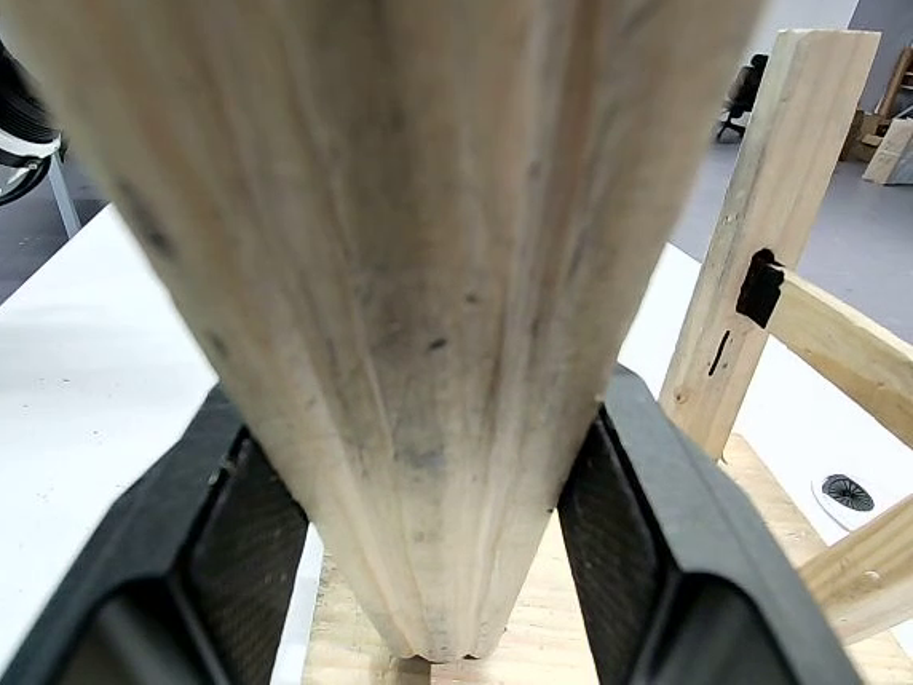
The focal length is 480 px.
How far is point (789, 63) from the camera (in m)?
0.167
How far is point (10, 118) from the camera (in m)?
0.300
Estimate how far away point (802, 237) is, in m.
0.206
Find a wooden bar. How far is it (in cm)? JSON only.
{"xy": [814, 74], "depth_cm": 16.7}
